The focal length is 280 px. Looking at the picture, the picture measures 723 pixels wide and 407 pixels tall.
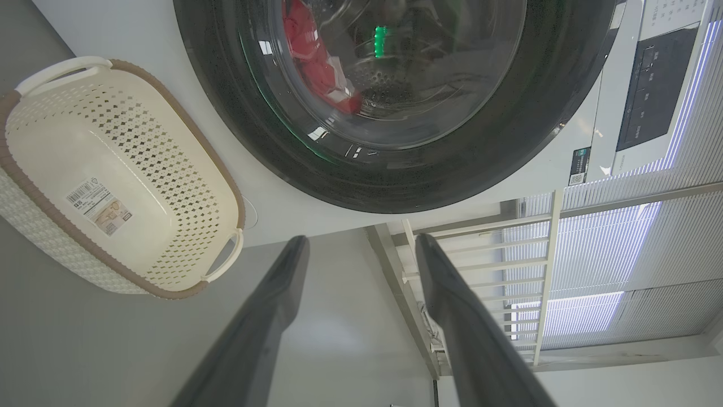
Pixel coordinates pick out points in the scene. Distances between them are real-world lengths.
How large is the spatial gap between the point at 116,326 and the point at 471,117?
1.867 feet

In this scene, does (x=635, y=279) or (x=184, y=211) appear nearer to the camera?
(x=184, y=211)

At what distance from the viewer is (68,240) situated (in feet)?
0.88

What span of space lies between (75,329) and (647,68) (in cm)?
79.4

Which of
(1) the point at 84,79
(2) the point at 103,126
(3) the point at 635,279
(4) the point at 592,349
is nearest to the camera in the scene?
(1) the point at 84,79

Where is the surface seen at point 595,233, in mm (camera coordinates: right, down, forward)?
(1256, 196, 1425)

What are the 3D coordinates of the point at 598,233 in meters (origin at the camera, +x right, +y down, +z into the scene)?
(1.273, 0.199, 1.422)

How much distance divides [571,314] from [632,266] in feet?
1.69

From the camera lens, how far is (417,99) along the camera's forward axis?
417mm

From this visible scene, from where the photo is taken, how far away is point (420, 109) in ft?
1.34

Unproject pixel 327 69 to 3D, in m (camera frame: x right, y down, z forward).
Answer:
(-0.052, -0.198, 0.422)

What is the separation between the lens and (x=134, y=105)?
1.248 feet

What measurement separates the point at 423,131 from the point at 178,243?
440 mm

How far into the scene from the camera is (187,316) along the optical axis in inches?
18.74

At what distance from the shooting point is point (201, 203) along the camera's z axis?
48.2 centimetres

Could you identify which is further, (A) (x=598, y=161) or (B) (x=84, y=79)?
(A) (x=598, y=161)

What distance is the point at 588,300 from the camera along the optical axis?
170.1 cm

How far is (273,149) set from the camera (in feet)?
1.26

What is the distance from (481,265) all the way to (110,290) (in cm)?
167.8

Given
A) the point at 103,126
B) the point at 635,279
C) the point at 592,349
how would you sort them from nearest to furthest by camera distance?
the point at 103,126 → the point at 635,279 → the point at 592,349

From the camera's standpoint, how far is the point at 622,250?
4.755 feet

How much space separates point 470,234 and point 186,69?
154.8cm
